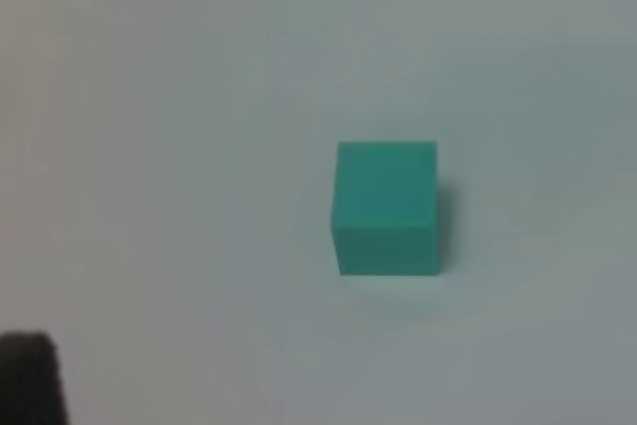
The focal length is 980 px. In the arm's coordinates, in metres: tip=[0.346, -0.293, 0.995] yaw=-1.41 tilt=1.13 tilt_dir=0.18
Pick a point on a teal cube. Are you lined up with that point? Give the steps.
Teal cube: pixel (384, 208)
Going straight down, the gripper lands: below the picture
Offset right in the picture ≈ -0.022 m
Offset up in the picture ≈ 0.167 m
Picture right, in the arm's axes = (cos(yaw), sin(yaw)) = (cos(-1.41), sin(-1.41)) = (0.160, -0.987)
Picture up, in the arm's axes = (-sin(yaw), cos(yaw)) = (0.987, 0.160)
Move = offset right · picture right + offset up · picture up = -0.022 · (0.160, -0.987) + 0.167 · (0.987, 0.160) = (0.161, 0.048) m
Target = tip + move = (0.346, -0.293) + (0.161, 0.048) = (0.507, -0.245) m
Length of the move = √(0.161² + 0.048²) = 0.168 m
Lined up (within 0.02 m)? 0.168 ≥ 0.02, so no
